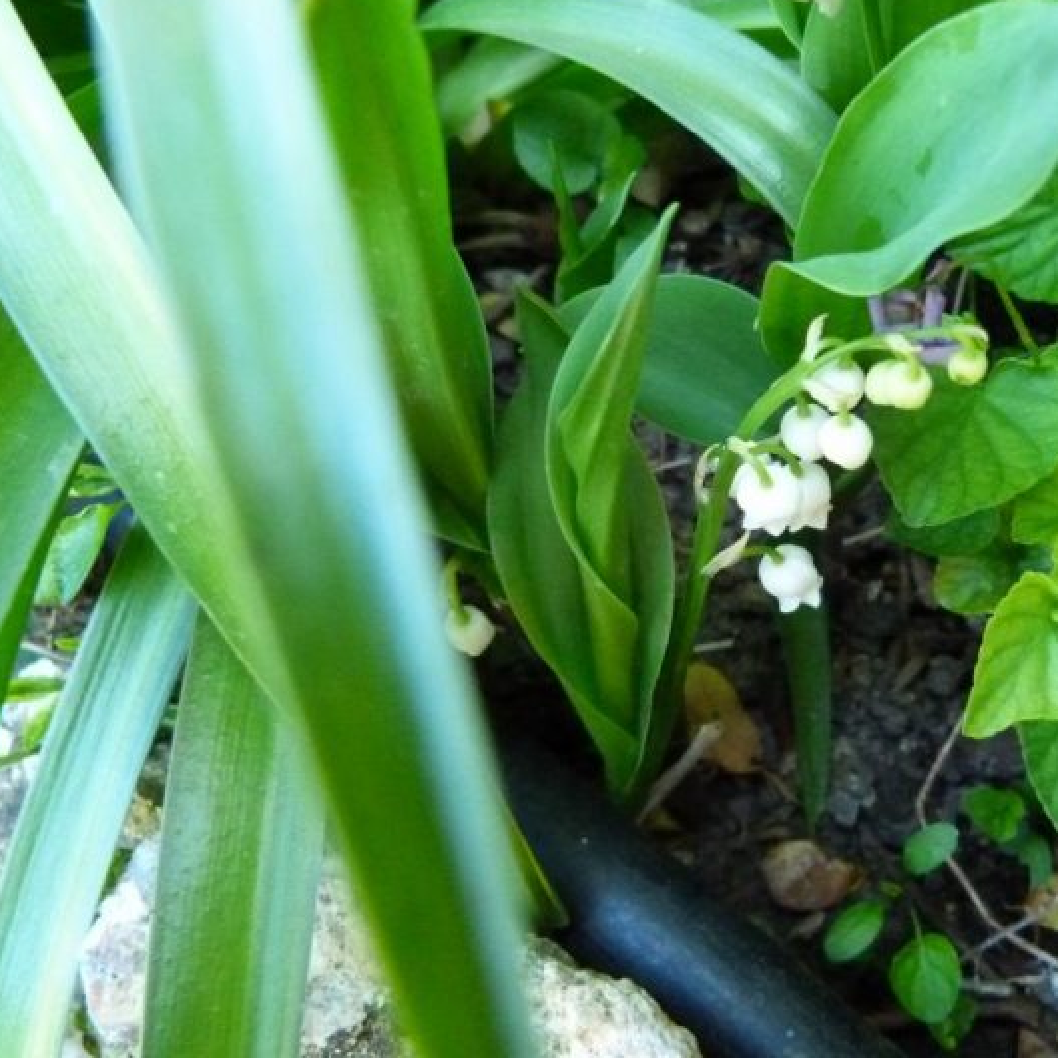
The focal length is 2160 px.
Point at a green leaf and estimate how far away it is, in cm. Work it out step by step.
Location: (232, 871)
Edge pixels: (216, 632), (228, 1051)
Apparent size = sqrt((228 - 216)^2 + (1051 - 632)^2) = 419 px
True size ≈ 8.7 cm
Distance from the camera = focal length * true size / apparent size = 2160 * 8.7 / 419 = 44.8 cm
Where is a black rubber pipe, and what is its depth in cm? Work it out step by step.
Location: (672, 929)
Edge pixels: (505, 770), (903, 1057)
Apparent size = sqrt((903 - 505)^2 + (1057 - 770)^2) = 491 px
True size ≈ 11.8 cm
Distance from the camera = focal length * true size / apparent size = 2160 * 11.8 / 491 = 51.9 cm
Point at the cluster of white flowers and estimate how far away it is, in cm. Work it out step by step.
Location: (833, 441)
Edge pixels: (712, 570), (955, 325)
Apparent size = sqrt((955 - 712)^2 + (570 - 325)^2) = 345 px
True size ≈ 7.1 cm
Distance from the camera = focal length * true size / apparent size = 2160 * 7.1 / 345 = 44.5 cm
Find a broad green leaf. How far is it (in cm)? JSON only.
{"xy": [666, 70], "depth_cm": 48.7}
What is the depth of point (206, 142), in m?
0.328
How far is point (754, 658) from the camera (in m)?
0.603
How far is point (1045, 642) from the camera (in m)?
0.455
